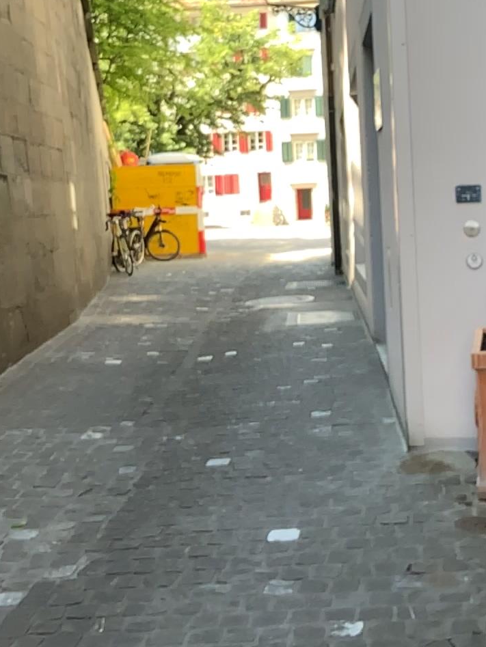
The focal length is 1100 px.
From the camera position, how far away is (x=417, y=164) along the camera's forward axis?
4.66 metres

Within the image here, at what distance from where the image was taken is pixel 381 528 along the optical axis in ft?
12.9

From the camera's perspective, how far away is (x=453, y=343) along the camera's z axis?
4683mm

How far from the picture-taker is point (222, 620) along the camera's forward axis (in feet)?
10.9

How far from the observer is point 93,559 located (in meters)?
3.91

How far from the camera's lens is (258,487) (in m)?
4.54

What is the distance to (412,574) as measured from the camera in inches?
138

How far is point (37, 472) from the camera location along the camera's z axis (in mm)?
4942

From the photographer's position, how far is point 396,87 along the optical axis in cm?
465
